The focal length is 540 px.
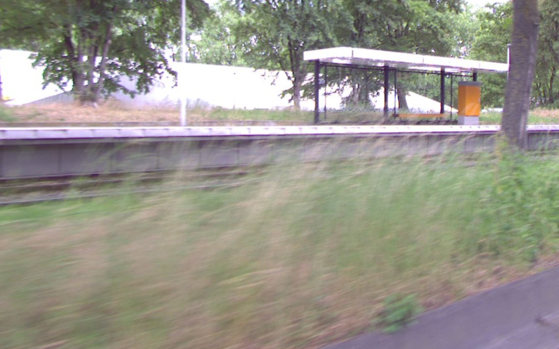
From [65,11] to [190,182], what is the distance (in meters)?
14.6

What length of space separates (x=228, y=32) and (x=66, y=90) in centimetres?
716

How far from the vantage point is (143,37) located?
22.6 metres

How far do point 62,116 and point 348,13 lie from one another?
12085 mm

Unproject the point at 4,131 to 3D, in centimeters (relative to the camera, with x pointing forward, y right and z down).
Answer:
(1245, -589, -94)

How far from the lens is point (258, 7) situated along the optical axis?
20.9 m

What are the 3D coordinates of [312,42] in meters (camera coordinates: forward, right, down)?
(23.40, 1.45, -5.61)

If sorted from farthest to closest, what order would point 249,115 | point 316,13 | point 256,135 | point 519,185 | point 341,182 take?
point 316,13 > point 249,115 > point 256,135 > point 519,185 > point 341,182

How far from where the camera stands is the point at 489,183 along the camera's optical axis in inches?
198

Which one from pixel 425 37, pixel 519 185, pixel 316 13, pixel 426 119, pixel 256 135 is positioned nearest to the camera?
pixel 519 185

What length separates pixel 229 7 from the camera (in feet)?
67.3

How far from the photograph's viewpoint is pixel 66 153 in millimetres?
13844

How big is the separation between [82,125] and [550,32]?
28.3m

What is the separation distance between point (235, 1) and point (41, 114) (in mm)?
8220

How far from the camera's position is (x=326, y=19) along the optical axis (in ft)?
71.2

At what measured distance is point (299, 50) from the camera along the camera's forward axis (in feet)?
72.8

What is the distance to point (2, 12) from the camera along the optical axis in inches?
751

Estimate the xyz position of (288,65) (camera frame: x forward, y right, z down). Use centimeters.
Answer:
(2400, 42, -472)

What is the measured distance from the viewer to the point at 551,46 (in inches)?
1383

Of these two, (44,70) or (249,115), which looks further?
(44,70)

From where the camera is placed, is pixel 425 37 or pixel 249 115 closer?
pixel 249 115

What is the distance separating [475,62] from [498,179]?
18.3 meters

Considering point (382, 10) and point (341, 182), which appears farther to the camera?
point (382, 10)
